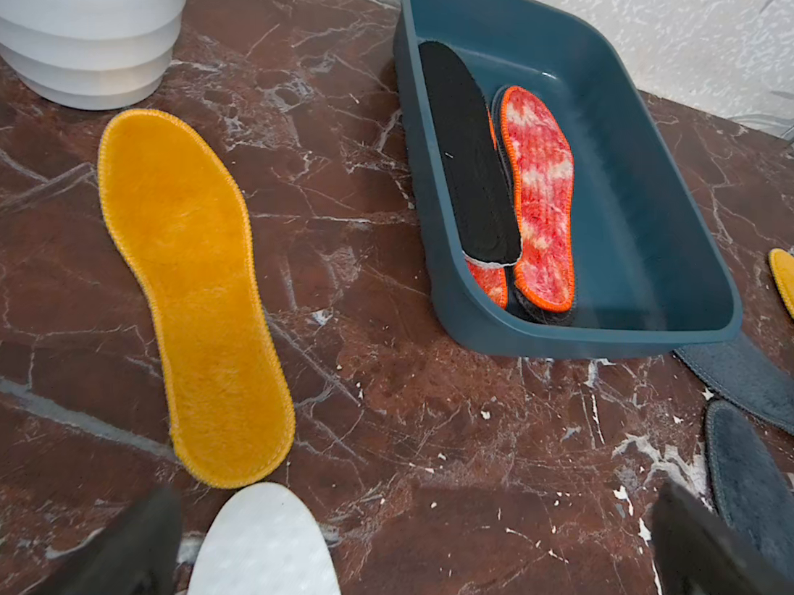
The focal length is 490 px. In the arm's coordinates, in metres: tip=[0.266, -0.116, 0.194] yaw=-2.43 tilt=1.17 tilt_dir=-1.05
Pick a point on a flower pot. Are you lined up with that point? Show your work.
Flower pot: at (79, 19)
Where the gripper would land if lowered straight down: (267, 585)
Error right in the image ≈ -0.154 m
Error up in the image ≈ 0.226 m
Image right, in the arm's axes = (cos(yaw), sin(yaw)) = (cos(-2.43), sin(-2.43)) = (-0.757, -0.653)
Image up, in the arm's axes = (-sin(yaw), cos(yaw)) = (0.653, -0.757)
Move = error right × image right + error up × image up = -0.154 × (-0.757, -0.653) + 0.226 × (0.653, -0.757) = (0.264, -0.071) m
Goal = tip + move = (0.266, -0.116) + (0.264, -0.071) = (0.530, -0.187) m
Distance to move = √(0.264² + (-0.071)²) = 0.273 m
Lined up (within 0.02 m)? 0.273 ≥ 0.02, so no
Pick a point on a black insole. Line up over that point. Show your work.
Black insole: at (479, 192)
Where the gripper would land if lowered straight down: (267, 585)
Error right in the image ≈ 0.111 m
Error up in the image ≈ 0.239 m
Image right, in the arm's axes = (cos(yaw), sin(yaw)) = (cos(-2.43), sin(-2.43)) = (-0.757, -0.653)
Image up, in the arm's axes = (-sin(yaw), cos(yaw)) = (0.653, -0.757)
Move = error right × image right + error up × image up = 0.111 × (-0.757, -0.653) + 0.239 × (0.653, -0.757) = (0.072, -0.253) m
Goal = tip + move = (0.266, -0.116) + (0.072, -0.253) = (0.338, -0.369) m
Distance to move = √(0.072² + (-0.253)²) = 0.263 m
Lined up before the move (within 0.02 m)? 0.263 ≥ 0.02, so no
